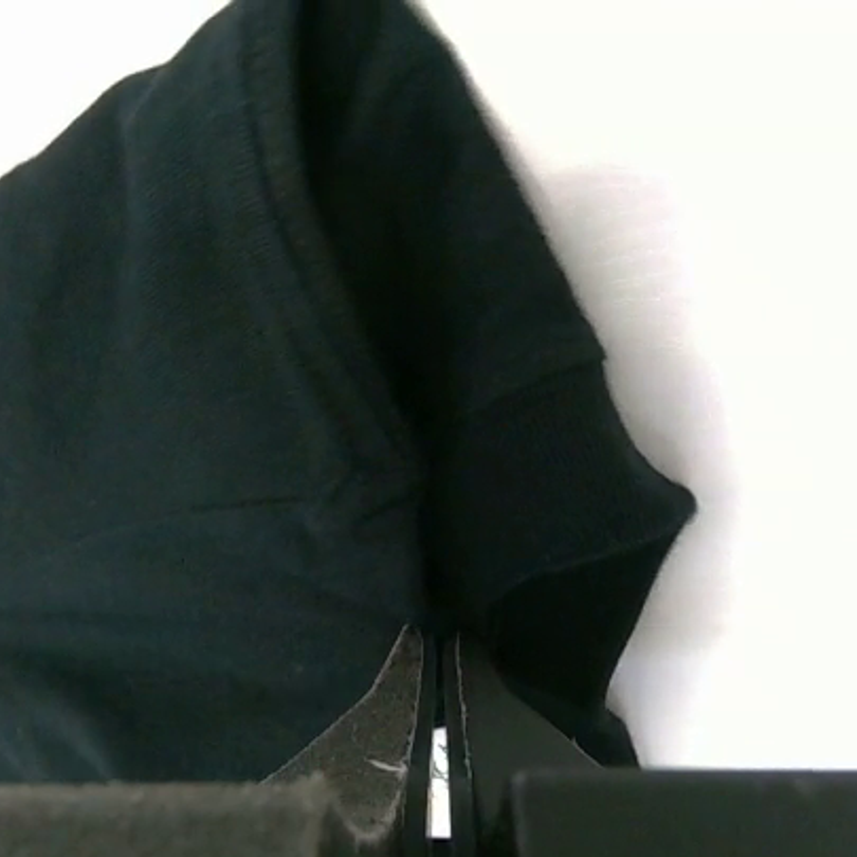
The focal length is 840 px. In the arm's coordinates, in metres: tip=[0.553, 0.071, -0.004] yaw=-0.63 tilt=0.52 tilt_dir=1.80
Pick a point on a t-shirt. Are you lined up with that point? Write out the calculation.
T-shirt: at (483, 487)
Spot straight below the gripper: (457, 618)
Offset right in the image ~ 0.004 m
Offset up in the image ~ 0.025 m
Image right, in the arm's axes = (cos(yaw), sin(yaw)) = (cos(-0.63), sin(-0.63)) = (0.808, -0.589)
Image up, in the arm's axes = (-sin(yaw), cos(yaw)) = (0.589, 0.808)
Move = offset right * image right + offset up * image up = 0.004 * (0.808, -0.589) + 0.025 * (0.589, 0.808) = (0.018, 0.018) m
Target = tip + move = (0.553, 0.071) + (0.018, 0.018) = (0.571, 0.089) m
Length of the move = sqrt(0.018**2 + 0.018**2) = 0.025 m
Lined up (within 0.02 m)? 0.025 >= 0.02, so no
